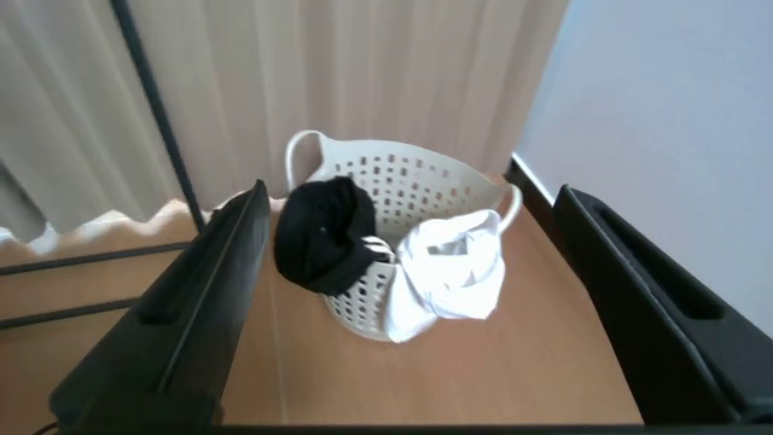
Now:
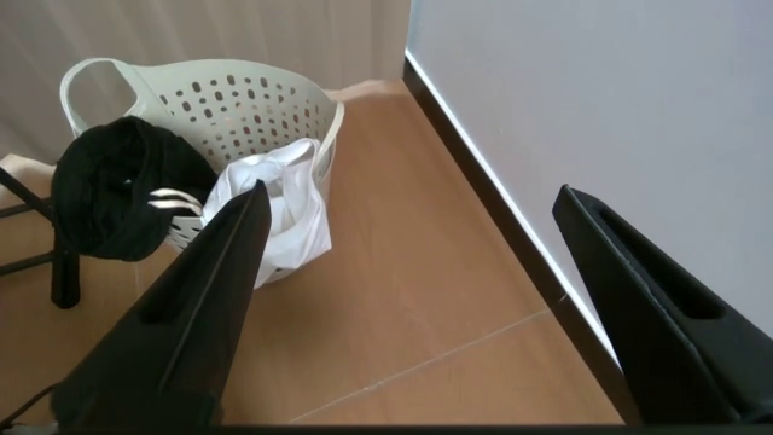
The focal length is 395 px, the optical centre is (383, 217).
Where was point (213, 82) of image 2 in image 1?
[376, 158]
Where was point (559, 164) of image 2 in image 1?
[688, 260]
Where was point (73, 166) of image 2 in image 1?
[294, 211]
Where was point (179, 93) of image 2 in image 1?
[349, 164]
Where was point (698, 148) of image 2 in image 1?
out of view
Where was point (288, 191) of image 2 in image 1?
[471, 251]
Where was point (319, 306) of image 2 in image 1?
[443, 368]
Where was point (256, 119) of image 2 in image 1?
[400, 192]
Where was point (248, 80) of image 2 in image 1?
[405, 160]
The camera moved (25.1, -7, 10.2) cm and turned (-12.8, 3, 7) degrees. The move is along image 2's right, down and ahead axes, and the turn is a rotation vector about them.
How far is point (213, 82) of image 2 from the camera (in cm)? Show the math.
Match in image 1: (376, 158)
Lens distortion: small
With the camera's turn undone = (376, 158) rotated by (12.8, -3, -7) degrees = (341, 66)
Disparity in x = 341 - 213 = 128 px
Pixels from centre = 341 - 383 = -42 px
Depth = (focal length * move right - pixels from centre * move ahead) / disparity = (395 * 25.1 - (-42) * 10.2) / 128 = (9914.5 - (-428.4)) / 128 = 10342.9 / 128 = 80.8 cm
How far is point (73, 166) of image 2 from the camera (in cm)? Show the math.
Match in image 1: (294, 211)
Lens distortion: small
With the camera's turn undone = (294, 211) rotated by (12.8, -3, -7) degrees = (264, 133)
Disparity in x = 264 - 73 = 191 px
Pixels from centre = 264 - 383 = -119 px
Depth = (focal length * move right - pixels from centre * move ahead) / disparity = (395 * 25.1 - (-119) * 10.2) / 191 = (9914.5 - (-1213.8)) / 191 = 11128.3 / 191 = 58.3 cm
